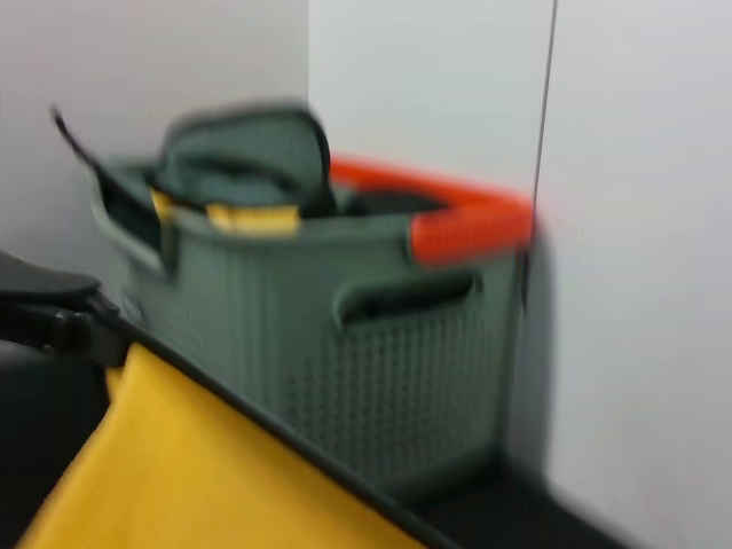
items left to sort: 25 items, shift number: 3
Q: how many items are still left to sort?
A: there are 25 items left to sort.
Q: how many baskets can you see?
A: there's just one basket.
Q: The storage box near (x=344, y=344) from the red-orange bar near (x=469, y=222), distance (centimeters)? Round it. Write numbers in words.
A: Eleven centimetres
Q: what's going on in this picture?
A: a blurry grey-green plastic basket with some things in it sits against a pale wall, with something yellow and black-edged in the foreground.
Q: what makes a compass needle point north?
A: it lines up with the earth's magnetic field.
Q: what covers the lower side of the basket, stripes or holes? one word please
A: holes
